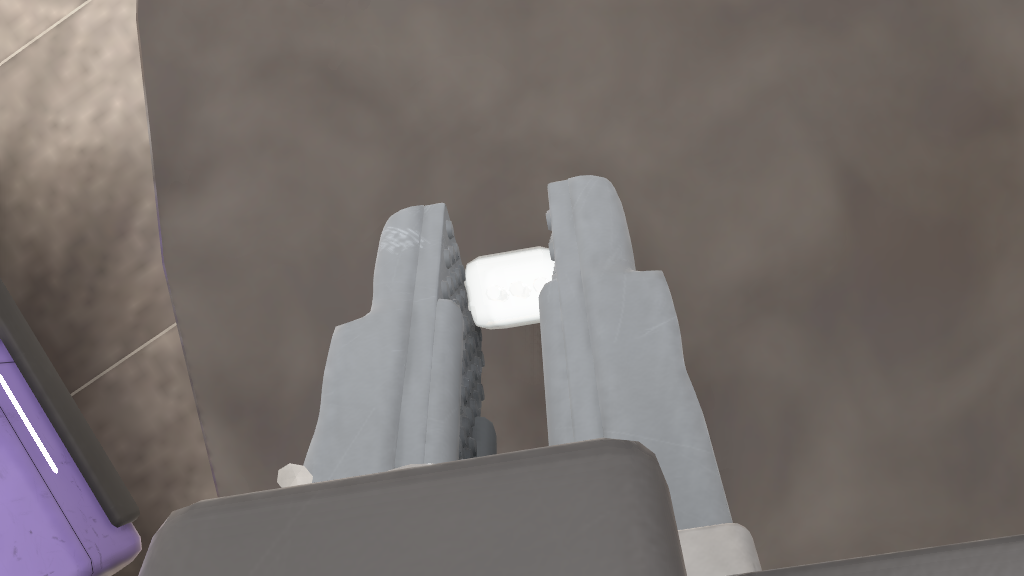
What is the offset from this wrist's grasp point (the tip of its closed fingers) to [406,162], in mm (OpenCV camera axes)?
(-29, -30, 100)

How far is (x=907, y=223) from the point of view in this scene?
244 mm

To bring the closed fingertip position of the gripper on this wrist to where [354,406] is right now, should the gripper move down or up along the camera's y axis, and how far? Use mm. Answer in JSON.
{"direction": "down", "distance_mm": 18}

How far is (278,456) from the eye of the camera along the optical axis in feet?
0.852

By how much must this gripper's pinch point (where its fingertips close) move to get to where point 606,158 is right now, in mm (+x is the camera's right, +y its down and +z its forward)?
(25, -30, 95)

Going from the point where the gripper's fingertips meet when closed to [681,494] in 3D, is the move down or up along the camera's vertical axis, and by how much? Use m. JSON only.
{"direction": "down", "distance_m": 0.024}

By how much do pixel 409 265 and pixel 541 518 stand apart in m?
0.087

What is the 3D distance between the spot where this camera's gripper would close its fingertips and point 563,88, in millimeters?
109

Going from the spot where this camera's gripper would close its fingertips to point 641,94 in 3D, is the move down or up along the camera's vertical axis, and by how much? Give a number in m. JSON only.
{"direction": "up", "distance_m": 0.047}

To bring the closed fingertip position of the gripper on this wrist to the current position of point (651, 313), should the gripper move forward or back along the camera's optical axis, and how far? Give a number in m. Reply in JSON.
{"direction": "back", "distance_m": 0.043}

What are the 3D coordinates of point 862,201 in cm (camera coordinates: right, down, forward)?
(9.1, -2.2, 24.6)

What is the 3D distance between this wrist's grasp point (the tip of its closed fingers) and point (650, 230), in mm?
100

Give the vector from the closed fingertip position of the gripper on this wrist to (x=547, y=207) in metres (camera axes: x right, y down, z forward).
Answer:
(0.009, -0.017, 0.096)

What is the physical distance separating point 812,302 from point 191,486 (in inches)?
29.14

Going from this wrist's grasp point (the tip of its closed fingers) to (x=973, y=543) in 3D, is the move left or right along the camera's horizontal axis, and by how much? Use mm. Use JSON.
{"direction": "right", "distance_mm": 34}

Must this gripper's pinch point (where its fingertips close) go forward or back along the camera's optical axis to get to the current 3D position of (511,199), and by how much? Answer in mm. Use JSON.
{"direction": "forward", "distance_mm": 97}

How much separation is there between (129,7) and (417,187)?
74.4 cm

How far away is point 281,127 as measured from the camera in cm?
26.2

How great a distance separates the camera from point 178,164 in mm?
265

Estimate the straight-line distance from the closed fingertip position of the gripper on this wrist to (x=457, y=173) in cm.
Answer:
10.3
